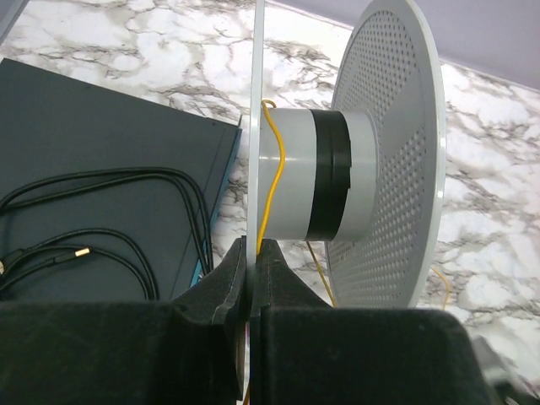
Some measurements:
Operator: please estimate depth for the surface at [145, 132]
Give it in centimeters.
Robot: 38.5
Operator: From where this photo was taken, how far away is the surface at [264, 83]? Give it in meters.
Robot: 0.486
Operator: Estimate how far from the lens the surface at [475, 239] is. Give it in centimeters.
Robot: 46.9
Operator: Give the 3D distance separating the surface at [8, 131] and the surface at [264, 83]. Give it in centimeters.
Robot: 32.1
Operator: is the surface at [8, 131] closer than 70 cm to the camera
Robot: yep
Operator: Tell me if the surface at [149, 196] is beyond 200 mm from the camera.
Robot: yep
